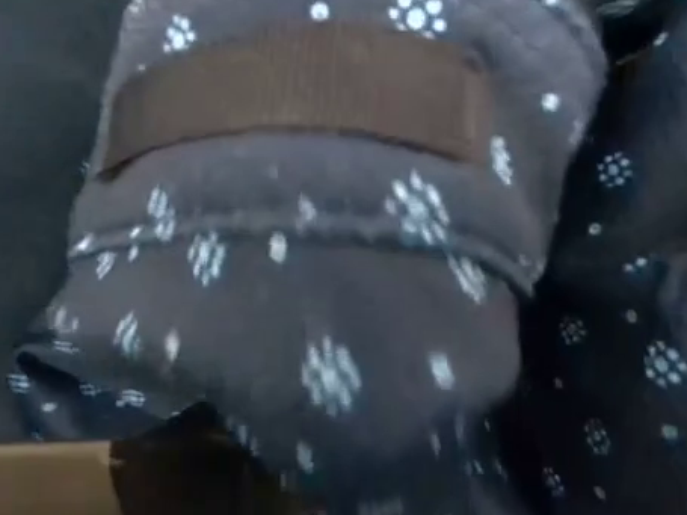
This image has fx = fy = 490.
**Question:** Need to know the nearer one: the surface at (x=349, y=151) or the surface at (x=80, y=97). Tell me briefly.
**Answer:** Should be the surface at (x=349, y=151).

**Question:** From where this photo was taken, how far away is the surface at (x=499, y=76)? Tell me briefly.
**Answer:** Maybe 74 millimetres.

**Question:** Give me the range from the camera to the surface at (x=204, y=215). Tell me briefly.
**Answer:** Its depth is about 70 millimetres.

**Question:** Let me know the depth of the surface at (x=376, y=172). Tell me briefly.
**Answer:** About 68 millimetres from the camera.

